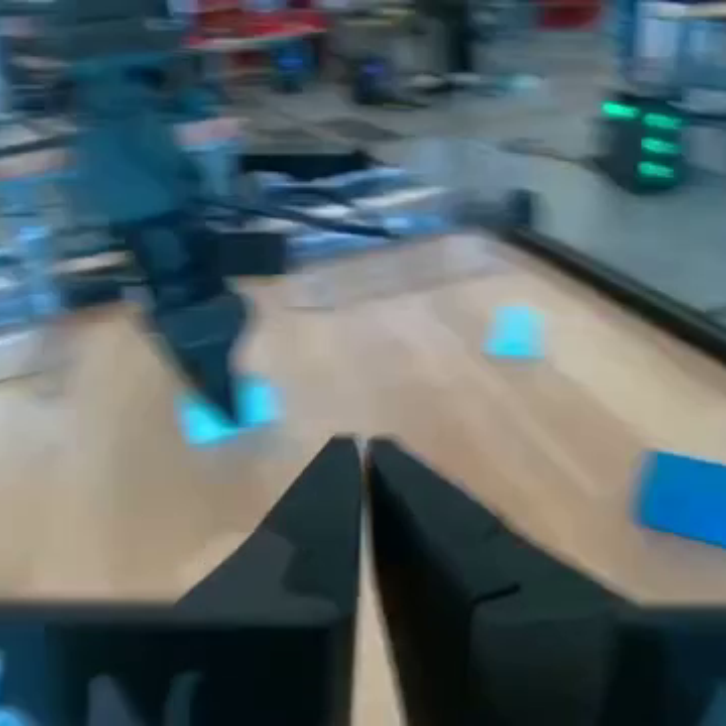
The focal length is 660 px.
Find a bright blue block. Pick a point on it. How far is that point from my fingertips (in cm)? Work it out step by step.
Where the fingertips would meet: pixel (364, 474), depth ≈ 10.9 cm
Bright blue block: pixel (515, 335), depth ≈ 53.4 cm
Forward = object depth - fingertip depth = 53.4 - 10.9 = 42.5 cm
Right of the fingertips ≈ 16.5 cm
Down from the fingertips ≈ -4.0 cm
Distance = sqrt(forward^2 + right^2 + down^2) = sqrt(42.5^2 + 16.5^2 + (-4.0)^2) = 45.8 cm
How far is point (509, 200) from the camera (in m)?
0.761
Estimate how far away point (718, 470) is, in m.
0.335
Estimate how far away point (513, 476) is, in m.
0.400
